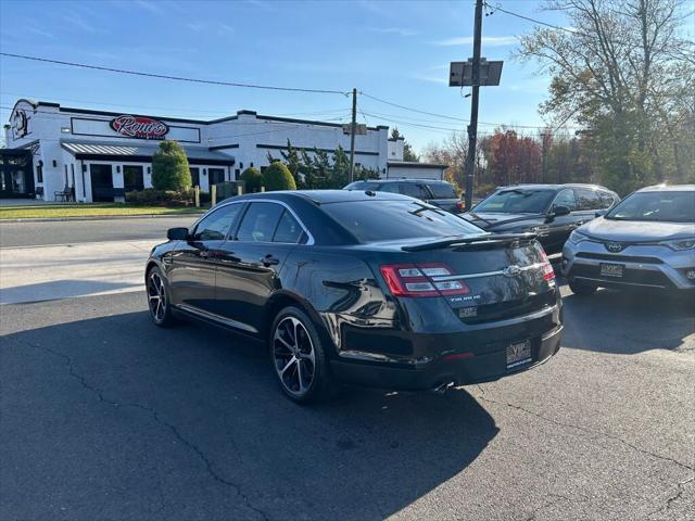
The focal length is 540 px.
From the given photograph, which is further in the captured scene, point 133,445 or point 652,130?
point 652,130

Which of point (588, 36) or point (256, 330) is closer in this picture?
point (256, 330)

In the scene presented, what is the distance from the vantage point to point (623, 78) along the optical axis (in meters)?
28.8

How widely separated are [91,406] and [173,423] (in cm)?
78

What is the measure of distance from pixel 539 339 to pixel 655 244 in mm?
4040

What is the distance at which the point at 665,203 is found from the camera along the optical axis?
323 inches

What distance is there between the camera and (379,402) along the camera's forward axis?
166 inches

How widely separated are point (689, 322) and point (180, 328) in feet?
20.1

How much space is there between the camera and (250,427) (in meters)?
3.79

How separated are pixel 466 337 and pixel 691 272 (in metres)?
4.75

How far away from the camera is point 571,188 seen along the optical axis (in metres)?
11.0

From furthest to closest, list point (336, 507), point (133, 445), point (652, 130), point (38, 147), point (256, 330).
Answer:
1. point (38, 147)
2. point (652, 130)
3. point (256, 330)
4. point (133, 445)
5. point (336, 507)

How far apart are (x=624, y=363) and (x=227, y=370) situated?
373cm

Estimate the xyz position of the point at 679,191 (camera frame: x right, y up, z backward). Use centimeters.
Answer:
(506, 105, -825)

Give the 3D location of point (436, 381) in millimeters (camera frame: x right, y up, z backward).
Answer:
(563, -770, -3441)

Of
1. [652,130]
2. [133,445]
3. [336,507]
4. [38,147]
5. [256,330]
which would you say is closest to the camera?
[336,507]

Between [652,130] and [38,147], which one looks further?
[38,147]

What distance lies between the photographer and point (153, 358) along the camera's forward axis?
527cm

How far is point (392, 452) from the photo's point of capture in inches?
135

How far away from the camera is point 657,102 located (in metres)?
27.0

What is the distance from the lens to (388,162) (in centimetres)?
4984

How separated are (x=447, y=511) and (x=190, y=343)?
371 cm

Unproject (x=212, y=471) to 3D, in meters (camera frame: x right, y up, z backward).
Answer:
(-0.80, -1.25, -3.21)
